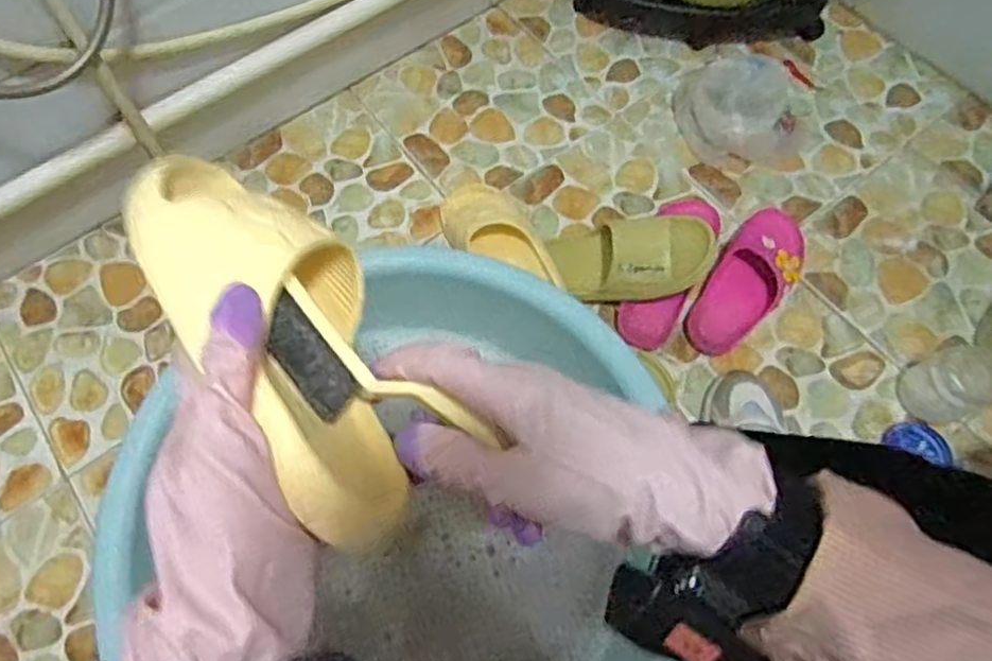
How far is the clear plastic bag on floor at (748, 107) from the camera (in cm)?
104.8
